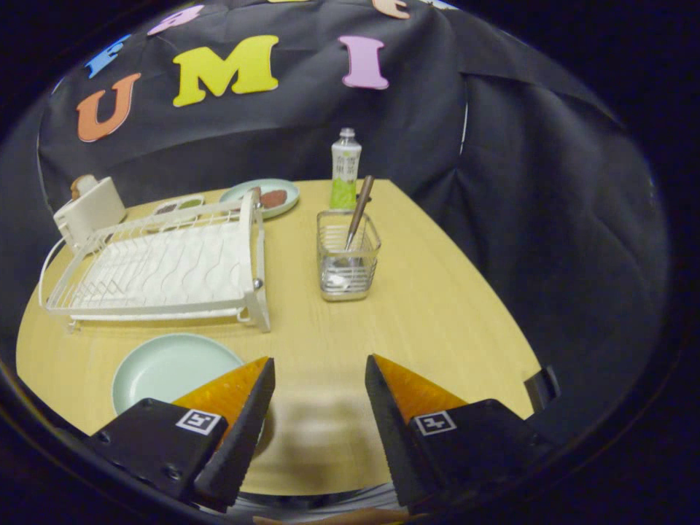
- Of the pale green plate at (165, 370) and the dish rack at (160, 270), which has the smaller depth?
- The pale green plate.
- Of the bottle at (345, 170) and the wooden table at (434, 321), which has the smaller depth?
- The wooden table.
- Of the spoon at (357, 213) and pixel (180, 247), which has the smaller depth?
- The spoon at (357, 213).
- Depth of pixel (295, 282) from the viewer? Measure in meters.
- 0.342 m.
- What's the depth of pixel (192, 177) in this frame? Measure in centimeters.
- 61.3 cm.
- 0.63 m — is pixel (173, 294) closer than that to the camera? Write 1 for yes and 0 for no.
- 1
